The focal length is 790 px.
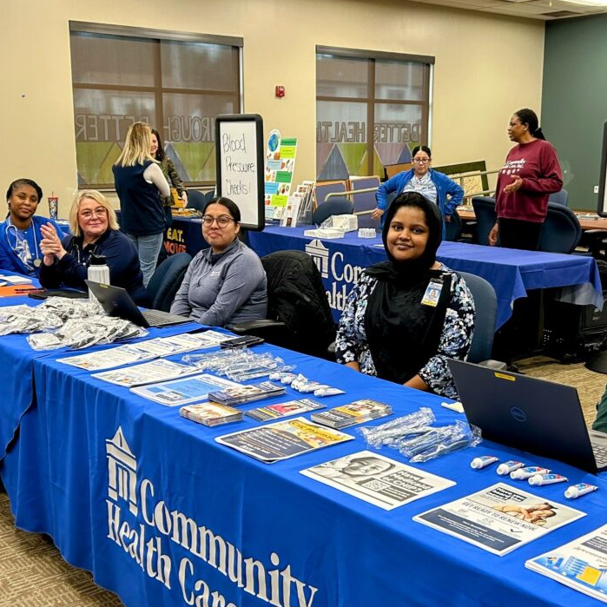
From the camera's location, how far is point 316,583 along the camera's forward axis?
1538 mm

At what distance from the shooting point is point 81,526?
7.88ft

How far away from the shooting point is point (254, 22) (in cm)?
910

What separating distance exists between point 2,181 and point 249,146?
15.7 feet

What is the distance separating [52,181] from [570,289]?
5.24m

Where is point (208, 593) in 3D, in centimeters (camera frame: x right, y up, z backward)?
(-22, -68, -185)

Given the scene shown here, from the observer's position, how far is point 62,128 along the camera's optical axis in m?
7.88

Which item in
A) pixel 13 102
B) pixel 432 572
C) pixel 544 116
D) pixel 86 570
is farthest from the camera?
pixel 544 116

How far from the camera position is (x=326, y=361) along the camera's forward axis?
2.51 metres

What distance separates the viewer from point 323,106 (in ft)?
32.9

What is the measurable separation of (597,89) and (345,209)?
6.54 meters

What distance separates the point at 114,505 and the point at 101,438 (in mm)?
192

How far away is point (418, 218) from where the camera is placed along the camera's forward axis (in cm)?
268

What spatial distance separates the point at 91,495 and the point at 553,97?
11.7 meters

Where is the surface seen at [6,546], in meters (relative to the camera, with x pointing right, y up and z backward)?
(-1.04, -0.85, -2.80)

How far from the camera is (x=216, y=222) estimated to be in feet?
11.2

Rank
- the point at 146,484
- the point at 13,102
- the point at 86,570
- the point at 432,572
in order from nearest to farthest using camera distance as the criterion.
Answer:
the point at 432,572, the point at 146,484, the point at 86,570, the point at 13,102

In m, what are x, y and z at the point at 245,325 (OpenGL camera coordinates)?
(-0.24, -0.09, -3.36)

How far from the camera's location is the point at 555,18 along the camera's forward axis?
1200cm

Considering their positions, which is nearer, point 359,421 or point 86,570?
point 359,421

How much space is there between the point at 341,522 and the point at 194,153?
7.98m

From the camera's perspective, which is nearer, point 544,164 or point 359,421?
point 359,421

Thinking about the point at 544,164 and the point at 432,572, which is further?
the point at 544,164
